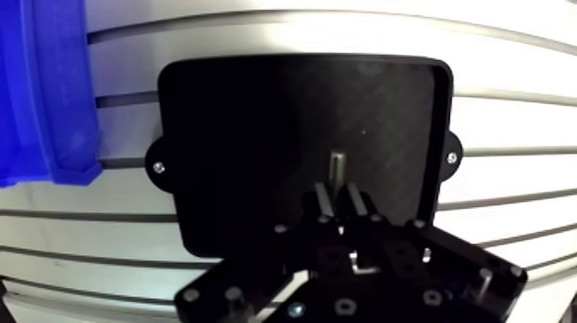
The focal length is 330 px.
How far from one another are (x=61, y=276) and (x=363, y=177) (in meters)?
0.32

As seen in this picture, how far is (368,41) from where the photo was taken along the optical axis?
207 mm

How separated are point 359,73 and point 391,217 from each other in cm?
11.8

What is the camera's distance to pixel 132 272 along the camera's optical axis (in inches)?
11.12

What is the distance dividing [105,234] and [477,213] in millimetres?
343

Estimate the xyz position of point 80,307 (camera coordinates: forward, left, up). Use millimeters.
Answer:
(304, 225, -165)

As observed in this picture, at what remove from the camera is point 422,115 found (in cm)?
22.0

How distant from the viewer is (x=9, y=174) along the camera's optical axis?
0.20 metres

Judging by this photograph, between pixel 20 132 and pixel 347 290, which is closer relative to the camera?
pixel 347 290

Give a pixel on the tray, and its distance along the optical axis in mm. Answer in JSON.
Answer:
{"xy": [257, 120], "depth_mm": 220}

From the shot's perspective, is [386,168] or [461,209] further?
[461,209]

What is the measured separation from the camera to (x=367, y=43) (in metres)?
0.21

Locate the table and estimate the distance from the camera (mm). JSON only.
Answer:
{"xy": [515, 112], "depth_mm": 224}

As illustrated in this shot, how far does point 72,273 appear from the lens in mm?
287

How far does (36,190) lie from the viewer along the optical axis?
0.814 feet

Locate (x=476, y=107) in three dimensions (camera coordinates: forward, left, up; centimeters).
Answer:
(22.4, -15.9, 4.5)

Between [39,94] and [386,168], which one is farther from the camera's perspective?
[386,168]

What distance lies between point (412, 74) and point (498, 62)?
8.4 centimetres

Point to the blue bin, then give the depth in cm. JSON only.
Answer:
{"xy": [48, 94], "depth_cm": 16.0}

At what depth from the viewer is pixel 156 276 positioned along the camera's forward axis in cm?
28.3
